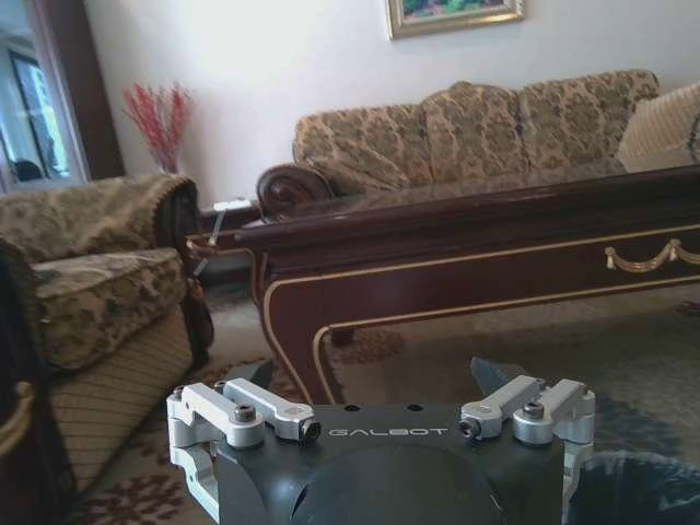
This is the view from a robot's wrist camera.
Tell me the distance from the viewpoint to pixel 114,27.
2.60 m
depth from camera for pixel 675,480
0.41 m
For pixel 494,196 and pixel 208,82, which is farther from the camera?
pixel 208,82
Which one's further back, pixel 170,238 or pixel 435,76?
pixel 435,76
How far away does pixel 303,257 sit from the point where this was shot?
0.74 m
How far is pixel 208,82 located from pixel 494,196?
2.48 m
